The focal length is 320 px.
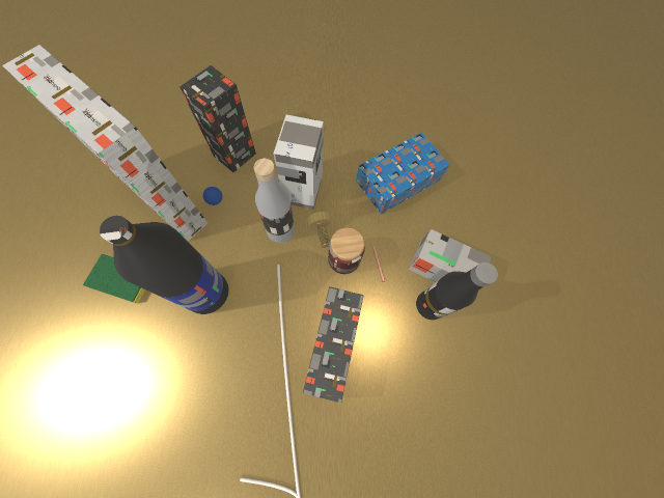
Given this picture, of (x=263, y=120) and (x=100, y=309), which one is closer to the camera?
(x=100, y=309)

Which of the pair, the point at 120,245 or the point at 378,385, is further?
the point at 378,385

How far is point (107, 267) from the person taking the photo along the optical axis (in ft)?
2.06

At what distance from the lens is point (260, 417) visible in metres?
0.57

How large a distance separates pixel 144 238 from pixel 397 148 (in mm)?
530

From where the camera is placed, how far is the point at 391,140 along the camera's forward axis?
0.79 metres

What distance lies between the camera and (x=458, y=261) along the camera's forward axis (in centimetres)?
60.7

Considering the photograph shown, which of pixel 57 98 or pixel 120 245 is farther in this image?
pixel 57 98

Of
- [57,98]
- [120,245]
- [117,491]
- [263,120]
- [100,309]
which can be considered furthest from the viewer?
[263,120]

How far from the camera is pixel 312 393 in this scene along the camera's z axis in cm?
50.2

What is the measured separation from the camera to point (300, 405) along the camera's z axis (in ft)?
1.90

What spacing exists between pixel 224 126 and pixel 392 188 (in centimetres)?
35.3

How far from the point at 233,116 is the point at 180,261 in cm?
33.9

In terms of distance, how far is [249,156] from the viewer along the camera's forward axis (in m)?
0.75

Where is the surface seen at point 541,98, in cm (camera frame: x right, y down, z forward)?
(55.6, -40.1, 86.0)

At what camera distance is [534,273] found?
2.249 ft

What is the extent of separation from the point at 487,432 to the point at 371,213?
18.48 inches

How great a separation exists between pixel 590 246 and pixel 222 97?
2.689 feet

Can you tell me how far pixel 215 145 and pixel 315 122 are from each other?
0.24 meters

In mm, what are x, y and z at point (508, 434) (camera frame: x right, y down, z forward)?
(315, 330, 577)

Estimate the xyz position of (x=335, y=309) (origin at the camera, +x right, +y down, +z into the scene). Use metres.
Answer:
(0.006, 0.103, 0.549)

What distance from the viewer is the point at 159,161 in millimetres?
484

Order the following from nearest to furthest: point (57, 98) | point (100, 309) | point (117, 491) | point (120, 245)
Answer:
1. point (120, 245)
2. point (57, 98)
3. point (117, 491)
4. point (100, 309)
